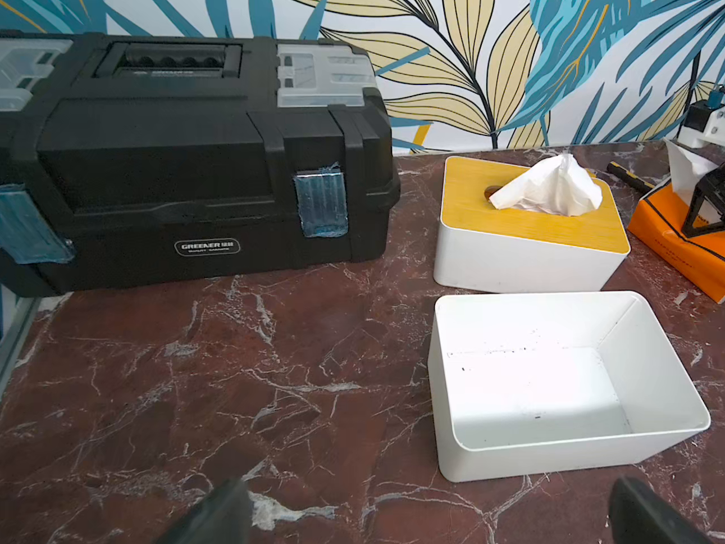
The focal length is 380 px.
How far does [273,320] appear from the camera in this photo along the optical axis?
17.32 inches

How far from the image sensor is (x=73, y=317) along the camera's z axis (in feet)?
1.480

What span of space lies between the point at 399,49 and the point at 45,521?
2.000 ft

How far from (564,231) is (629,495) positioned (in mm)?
359

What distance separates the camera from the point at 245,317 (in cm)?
44.3

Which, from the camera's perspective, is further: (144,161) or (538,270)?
(538,270)

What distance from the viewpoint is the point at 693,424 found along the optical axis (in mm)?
271

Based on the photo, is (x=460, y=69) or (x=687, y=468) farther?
(x=460, y=69)

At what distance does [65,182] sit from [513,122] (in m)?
0.624

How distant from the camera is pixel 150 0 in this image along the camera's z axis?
49.6 centimetres

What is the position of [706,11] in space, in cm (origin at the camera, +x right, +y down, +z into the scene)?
(58.1, -41.5, 55.3)

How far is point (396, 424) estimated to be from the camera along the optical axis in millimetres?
360

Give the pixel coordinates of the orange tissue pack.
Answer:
(707,260)

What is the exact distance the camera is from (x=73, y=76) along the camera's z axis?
388 millimetres

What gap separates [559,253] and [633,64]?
475mm

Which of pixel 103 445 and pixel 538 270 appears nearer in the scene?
pixel 103 445

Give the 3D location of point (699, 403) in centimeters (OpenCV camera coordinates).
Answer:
(28.1, 10.3, 26.9)

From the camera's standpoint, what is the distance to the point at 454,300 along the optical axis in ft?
1.127
